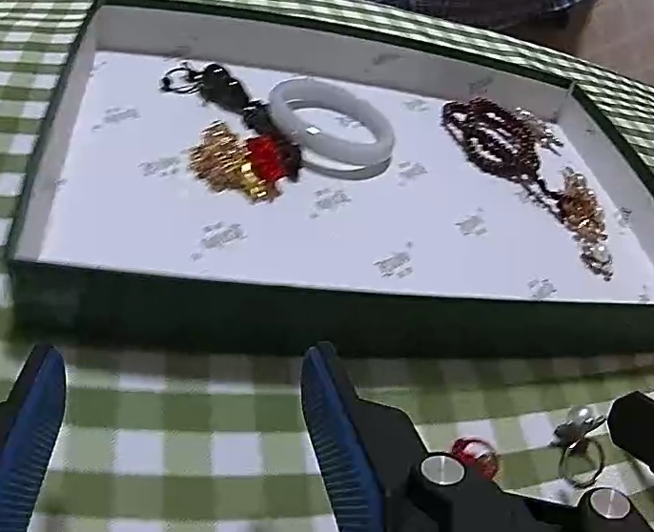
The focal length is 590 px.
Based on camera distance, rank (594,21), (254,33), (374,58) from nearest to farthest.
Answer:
(254,33)
(374,58)
(594,21)

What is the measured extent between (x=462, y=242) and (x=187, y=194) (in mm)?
128

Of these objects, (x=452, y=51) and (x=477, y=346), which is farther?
(x=452, y=51)

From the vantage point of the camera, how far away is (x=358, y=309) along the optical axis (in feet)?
0.603

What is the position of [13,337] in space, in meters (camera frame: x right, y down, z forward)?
(-0.099, 0.025, 0.168)

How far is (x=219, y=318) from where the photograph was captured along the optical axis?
17.8cm

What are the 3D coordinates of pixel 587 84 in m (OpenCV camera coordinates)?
(0.283, -0.178, 0.556)

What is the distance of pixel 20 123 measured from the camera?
24.1 cm

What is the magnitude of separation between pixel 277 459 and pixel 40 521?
7.2 centimetres

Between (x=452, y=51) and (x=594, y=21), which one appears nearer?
(x=452, y=51)

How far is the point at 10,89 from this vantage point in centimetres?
25.7

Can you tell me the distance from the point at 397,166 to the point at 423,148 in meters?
0.031

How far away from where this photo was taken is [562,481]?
7.70 inches

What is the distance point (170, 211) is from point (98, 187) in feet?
0.105

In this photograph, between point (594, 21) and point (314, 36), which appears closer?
point (314, 36)

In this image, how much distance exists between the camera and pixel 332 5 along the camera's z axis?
49.7 cm

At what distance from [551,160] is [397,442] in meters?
0.314

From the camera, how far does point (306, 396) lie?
0.397ft

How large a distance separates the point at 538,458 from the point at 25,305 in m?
0.185

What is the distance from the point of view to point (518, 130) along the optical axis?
1.153 feet

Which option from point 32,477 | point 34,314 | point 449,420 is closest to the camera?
point 32,477

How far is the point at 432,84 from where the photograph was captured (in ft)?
1.200

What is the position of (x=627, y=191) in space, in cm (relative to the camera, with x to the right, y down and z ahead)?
(19.4, -4.1, 33.8)
